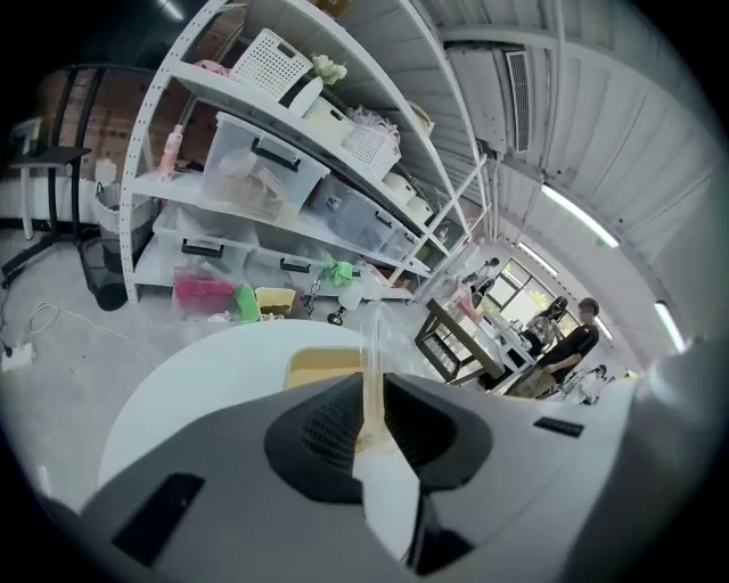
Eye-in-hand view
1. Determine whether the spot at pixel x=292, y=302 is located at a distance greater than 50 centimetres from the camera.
yes
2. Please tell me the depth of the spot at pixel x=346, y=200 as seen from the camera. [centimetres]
~96.3 centimetres
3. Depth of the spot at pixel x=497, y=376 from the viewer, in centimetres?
~77.5 centimetres
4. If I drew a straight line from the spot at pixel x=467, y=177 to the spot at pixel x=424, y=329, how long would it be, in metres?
~1.502 metres
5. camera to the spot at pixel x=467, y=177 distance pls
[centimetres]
~133.2 centimetres
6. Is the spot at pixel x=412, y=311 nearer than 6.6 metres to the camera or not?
yes
